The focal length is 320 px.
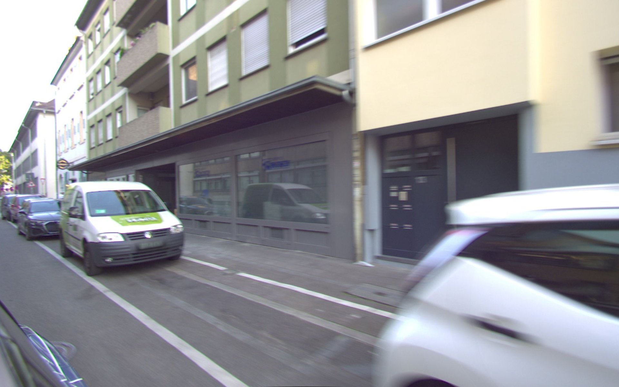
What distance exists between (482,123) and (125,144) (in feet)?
47.4

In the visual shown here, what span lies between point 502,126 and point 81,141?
26.4 meters

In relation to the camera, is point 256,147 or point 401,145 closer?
point 401,145

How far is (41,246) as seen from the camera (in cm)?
998

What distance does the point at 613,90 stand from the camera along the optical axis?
3776mm

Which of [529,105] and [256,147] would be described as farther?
[256,147]

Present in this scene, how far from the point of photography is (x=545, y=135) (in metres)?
3.98

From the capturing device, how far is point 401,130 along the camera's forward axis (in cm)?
546

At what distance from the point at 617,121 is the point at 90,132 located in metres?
24.9

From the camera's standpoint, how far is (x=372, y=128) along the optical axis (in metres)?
5.45

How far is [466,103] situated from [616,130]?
1626mm

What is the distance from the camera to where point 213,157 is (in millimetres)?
9753

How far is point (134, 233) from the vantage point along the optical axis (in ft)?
19.4

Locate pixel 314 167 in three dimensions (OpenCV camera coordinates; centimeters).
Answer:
(20, -52, 684)

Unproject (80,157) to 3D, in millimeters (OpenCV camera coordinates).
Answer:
(-15917, -2420, 22802)

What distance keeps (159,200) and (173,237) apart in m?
1.57

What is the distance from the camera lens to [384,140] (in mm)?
5842

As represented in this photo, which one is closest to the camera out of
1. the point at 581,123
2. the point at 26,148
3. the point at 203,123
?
the point at 581,123

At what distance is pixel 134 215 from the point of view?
6.49 meters

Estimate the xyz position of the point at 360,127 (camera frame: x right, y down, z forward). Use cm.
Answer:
(104, -117, 597)

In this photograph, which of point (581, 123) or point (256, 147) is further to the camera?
point (256, 147)

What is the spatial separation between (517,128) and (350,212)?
2961 mm

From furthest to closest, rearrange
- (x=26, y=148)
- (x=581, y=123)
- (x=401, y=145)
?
1. (x=26, y=148)
2. (x=401, y=145)
3. (x=581, y=123)
